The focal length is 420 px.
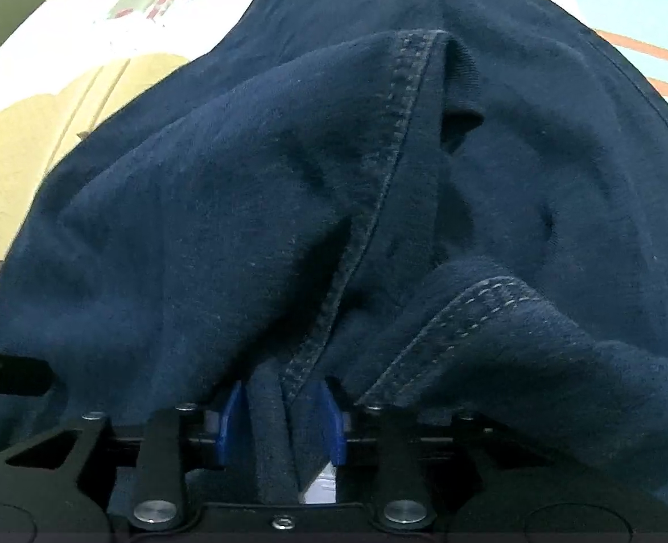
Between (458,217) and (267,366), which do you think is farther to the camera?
(458,217)

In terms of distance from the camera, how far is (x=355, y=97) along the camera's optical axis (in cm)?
13.7

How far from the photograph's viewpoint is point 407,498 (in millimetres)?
60

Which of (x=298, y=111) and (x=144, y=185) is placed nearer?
(x=298, y=111)

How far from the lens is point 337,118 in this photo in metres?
0.14

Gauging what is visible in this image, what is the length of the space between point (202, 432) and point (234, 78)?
0.21 m

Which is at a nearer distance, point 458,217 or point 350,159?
point 350,159

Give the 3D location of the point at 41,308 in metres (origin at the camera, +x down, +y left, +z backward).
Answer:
(0.016, 0.140, -0.173)

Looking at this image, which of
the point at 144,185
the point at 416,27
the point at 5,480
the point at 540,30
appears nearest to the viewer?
the point at 5,480

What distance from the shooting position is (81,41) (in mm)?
325

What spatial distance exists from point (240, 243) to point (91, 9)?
44.2 cm

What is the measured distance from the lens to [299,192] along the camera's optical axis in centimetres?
14.1

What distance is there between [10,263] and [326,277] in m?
0.17

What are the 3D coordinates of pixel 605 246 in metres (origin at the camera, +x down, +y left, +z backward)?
(-0.013, -0.128, -0.173)

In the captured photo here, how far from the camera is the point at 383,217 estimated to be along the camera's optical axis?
0.459 feet

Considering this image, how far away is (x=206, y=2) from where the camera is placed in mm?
312

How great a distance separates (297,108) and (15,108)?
327mm

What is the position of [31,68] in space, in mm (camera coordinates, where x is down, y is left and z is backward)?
(-218, 300, -327)

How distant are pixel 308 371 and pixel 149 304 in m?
0.07

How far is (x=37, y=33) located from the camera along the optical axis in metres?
0.38

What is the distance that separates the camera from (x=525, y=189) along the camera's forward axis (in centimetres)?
18.8

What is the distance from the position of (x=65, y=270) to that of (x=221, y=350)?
4.05 inches

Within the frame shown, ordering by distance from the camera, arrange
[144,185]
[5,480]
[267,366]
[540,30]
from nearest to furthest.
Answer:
1. [5,480]
2. [267,366]
3. [144,185]
4. [540,30]
